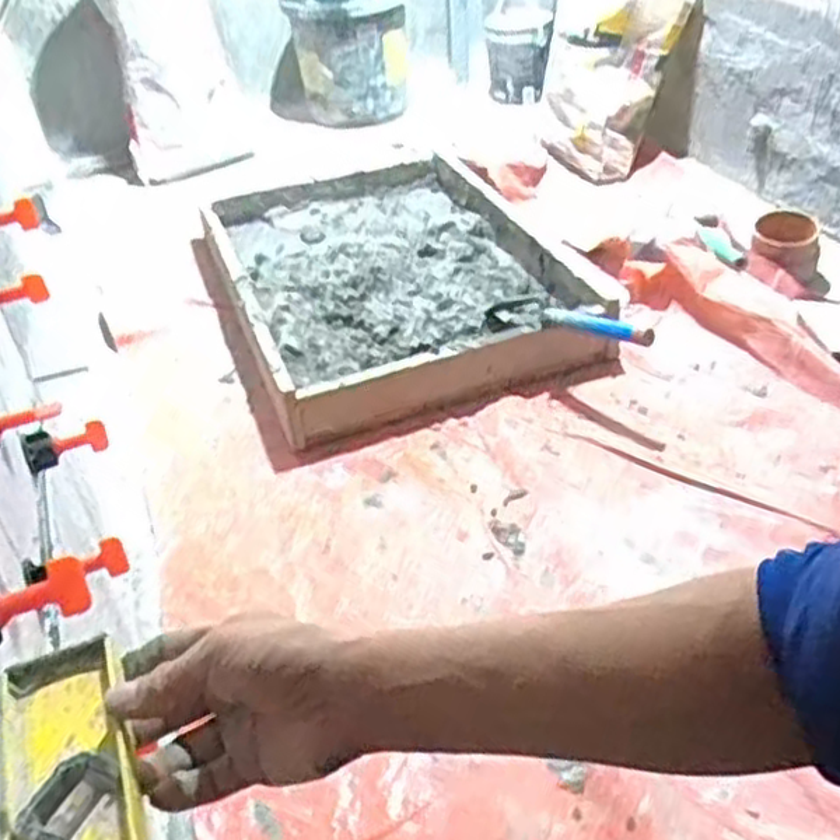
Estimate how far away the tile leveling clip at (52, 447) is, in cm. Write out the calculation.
Endpoints: (24, 457), (105, 427)
Actual size: about 6.8 cm
Apparent size = sqrt((105 - 24)^2 + (457 - 427)^2) = 86 px
Focal length: about 930 px
Depth = focal length * actual size / apparent size = 930 * 6.8 / 86 = 73.5 cm
